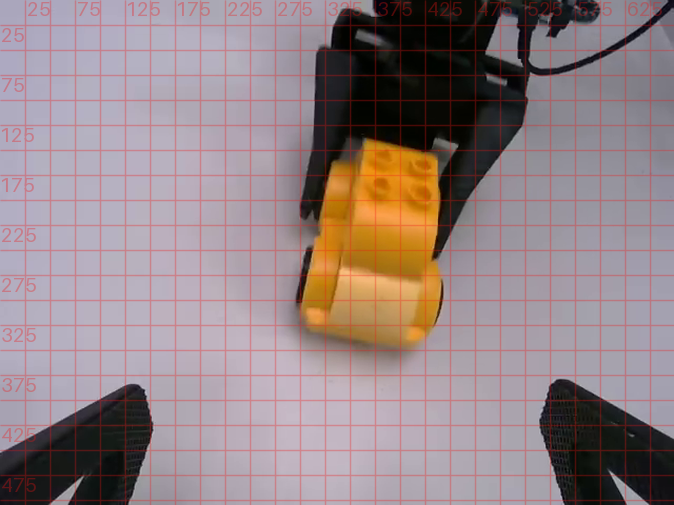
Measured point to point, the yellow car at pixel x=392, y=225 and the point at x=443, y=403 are 8.5 cm apart.
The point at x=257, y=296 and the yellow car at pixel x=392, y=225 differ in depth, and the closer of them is the yellow car at pixel x=392, y=225.
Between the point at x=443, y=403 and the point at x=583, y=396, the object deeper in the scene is the point at x=443, y=403.
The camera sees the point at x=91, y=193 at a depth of 21.1 cm.
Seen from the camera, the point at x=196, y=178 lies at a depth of 22.7 cm.
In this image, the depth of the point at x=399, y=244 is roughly 15.2 cm.
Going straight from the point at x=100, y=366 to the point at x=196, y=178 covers 10.9 cm.
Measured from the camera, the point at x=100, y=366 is 16.5 cm away.
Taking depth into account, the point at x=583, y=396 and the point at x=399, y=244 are 8.2 cm apart.
